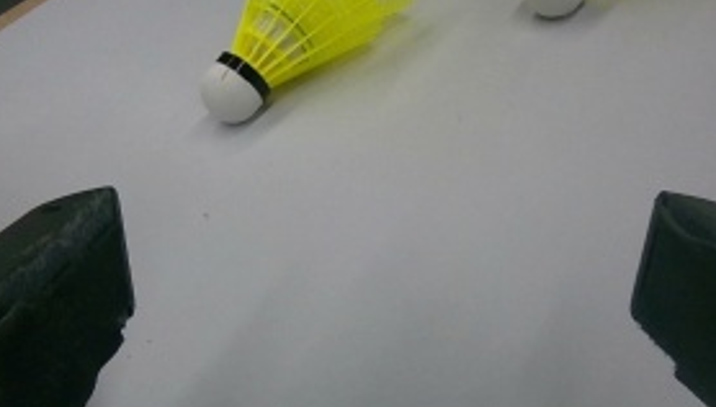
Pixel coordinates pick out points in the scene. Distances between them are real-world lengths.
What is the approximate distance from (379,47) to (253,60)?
65 mm

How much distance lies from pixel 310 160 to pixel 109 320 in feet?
0.460

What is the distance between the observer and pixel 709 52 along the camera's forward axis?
21.9cm

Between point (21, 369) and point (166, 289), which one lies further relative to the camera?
point (166, 289)

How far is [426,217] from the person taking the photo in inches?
7.42

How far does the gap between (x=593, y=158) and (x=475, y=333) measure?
0.260ft

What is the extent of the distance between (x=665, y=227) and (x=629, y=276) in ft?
0.271

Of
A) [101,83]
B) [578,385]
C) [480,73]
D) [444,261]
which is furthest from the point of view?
[101,83]

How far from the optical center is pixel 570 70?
0.749 ft

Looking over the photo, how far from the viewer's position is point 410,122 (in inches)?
8.91

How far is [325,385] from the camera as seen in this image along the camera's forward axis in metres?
0.151

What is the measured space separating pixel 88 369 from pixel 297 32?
7.51 inches

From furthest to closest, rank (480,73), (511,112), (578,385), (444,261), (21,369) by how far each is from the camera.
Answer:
(480,73)
(511,112)
(444,261)
(578,385)
(21,369)

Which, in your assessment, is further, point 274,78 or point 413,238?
point 274,78

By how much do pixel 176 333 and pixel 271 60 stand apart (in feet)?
0.408

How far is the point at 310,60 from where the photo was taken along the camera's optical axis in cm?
25.2

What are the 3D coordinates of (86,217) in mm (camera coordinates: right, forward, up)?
(-42, 85, -2)

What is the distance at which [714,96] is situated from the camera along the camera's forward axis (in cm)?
20.1

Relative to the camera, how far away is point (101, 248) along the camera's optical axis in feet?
0.284

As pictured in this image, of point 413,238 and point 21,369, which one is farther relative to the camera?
point 413,238

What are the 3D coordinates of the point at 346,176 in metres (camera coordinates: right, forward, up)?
(-0.005, 0.211, 0.010)

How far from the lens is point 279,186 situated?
0.215 meters

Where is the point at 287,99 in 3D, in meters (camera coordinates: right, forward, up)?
(-0.032, 0.257, 0.047)
